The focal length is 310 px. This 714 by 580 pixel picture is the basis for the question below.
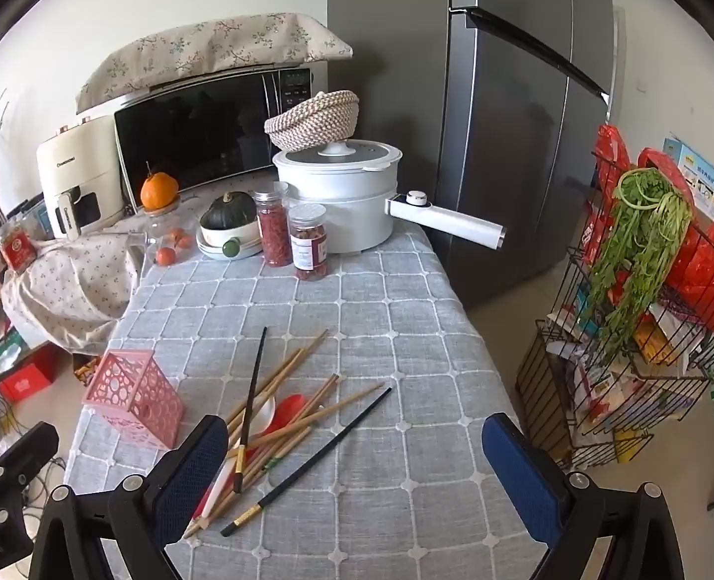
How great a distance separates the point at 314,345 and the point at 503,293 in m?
0.79

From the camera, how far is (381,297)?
47.2 centimetres

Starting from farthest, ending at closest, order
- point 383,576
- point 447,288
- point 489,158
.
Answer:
point 489,158 > point 447,288 > point 383,576

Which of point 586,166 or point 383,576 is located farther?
point 586,166

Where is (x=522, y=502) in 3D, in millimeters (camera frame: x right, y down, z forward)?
(49, 59, 63)

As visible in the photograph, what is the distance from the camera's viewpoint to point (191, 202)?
1.981 feet

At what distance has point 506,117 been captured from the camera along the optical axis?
0.52m

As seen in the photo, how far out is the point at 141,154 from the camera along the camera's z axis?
482 mm

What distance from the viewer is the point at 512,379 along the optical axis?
690mm

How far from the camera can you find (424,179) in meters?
0.66

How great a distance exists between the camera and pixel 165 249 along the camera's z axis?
21.44 inches

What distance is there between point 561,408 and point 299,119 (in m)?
0.65

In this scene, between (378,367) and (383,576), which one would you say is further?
(378,367)

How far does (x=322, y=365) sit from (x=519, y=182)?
656mm

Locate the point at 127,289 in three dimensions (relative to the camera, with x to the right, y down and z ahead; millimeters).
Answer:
(-571, -22, 610)

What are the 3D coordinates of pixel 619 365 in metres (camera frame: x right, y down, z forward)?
(0.368, 0.089, 0.301)

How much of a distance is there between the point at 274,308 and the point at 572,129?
0.96m

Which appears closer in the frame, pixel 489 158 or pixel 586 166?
pixel 489 158

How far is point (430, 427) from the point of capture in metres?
0.30

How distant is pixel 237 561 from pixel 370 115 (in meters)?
0.91

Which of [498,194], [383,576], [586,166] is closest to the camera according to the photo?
[383,576]

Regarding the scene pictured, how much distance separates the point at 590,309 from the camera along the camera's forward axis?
30.5 cm

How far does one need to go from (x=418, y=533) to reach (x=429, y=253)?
46.6cm
